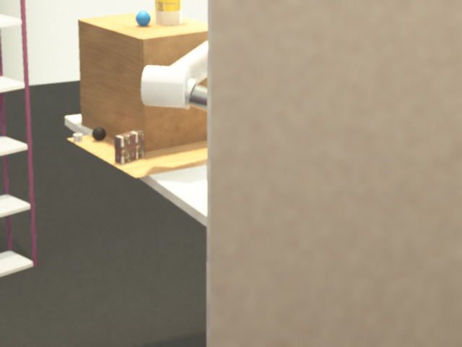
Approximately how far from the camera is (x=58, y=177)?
5818mm

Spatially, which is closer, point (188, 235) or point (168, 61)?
point (168, 61)

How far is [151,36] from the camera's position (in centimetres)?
310.1

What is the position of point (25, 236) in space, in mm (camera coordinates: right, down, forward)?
(-909, 280, 5018)

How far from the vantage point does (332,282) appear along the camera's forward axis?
286.2cm

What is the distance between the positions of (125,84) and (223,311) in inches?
30.81

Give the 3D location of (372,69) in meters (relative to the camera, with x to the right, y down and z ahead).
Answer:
(0.342, -0.252, 2.736)

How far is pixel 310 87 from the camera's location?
266.7 centimetres

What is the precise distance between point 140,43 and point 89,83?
334 millimetres

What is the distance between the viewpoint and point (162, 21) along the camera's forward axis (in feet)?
10.69

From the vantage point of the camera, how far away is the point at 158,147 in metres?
3.19

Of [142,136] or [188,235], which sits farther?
[188,235]

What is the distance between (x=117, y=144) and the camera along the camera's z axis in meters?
3.05

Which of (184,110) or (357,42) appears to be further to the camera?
(184,110)

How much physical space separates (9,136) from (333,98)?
411.4cm

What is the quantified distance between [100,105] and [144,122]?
0.755 ft

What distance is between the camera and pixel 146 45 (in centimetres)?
307.6
